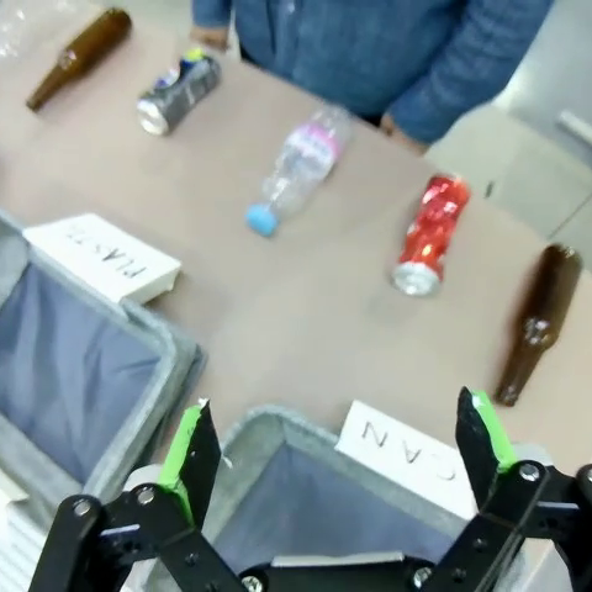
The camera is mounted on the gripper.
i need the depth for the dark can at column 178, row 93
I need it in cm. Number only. 47.2
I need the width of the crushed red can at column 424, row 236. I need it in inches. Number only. 1.8
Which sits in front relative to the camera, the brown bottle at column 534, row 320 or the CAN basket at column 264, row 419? CAN basket
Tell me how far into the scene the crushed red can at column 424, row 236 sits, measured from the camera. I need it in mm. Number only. 447
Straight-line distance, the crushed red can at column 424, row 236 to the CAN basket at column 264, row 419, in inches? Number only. 9.5
